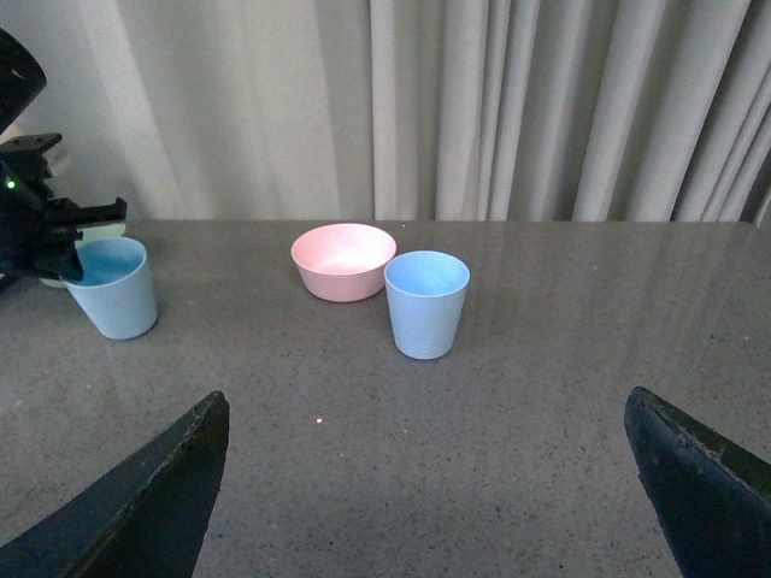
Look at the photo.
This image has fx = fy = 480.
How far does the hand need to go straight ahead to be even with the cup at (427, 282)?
Depth-wise, along the approach, the cup at (427, 282) lies in front of the fingers by 34.4 cm.
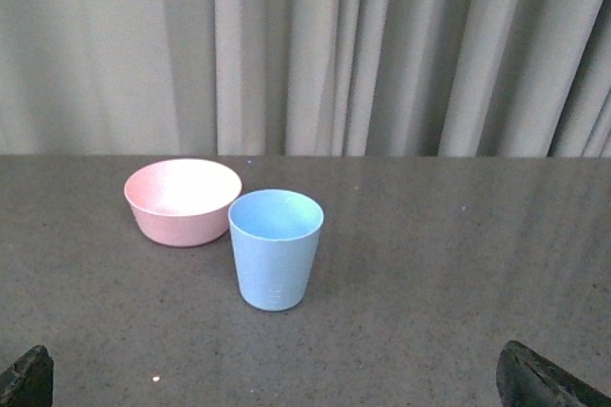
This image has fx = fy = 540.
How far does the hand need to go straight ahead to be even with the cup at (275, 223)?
Depth-wise, along the approach, the cup at (275, 223) lies in front of the fingers by 34.6 cm.
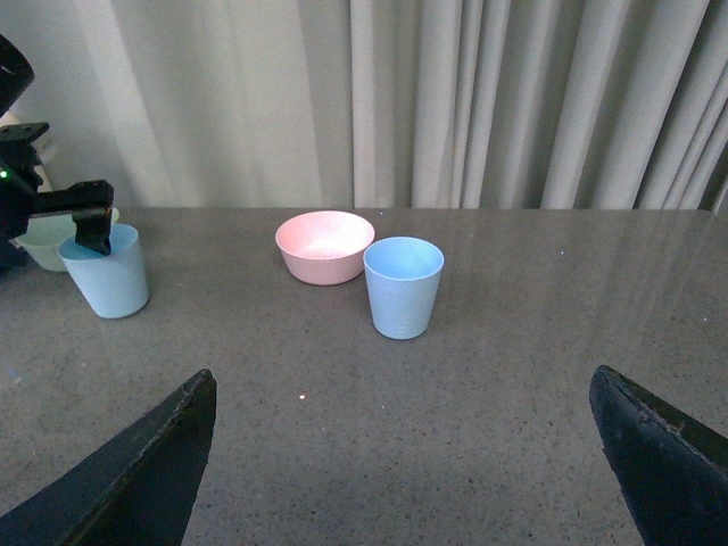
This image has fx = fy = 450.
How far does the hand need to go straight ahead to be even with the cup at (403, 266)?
Depth-wise, along the approach, the cup at (403, 266) lies in front of the fingers by 34.5 cm.
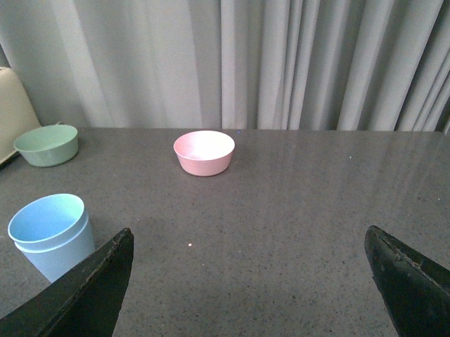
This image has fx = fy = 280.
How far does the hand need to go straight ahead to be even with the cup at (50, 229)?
Depth-wise, along the approach, the cup at (50, 229) lies in front of the fingers by 19.2 cm.
